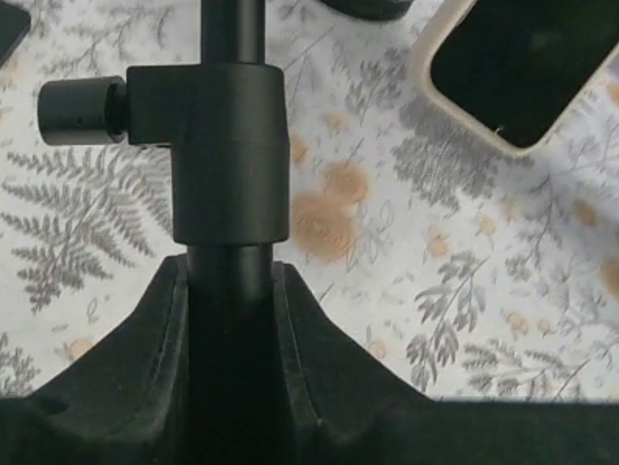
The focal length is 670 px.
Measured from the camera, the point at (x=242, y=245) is 4.5 in away.
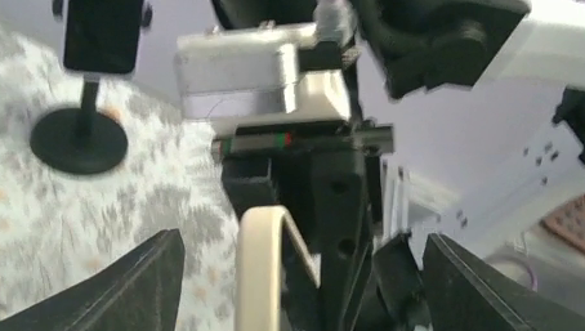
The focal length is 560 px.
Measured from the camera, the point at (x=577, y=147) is 18.0 in away.
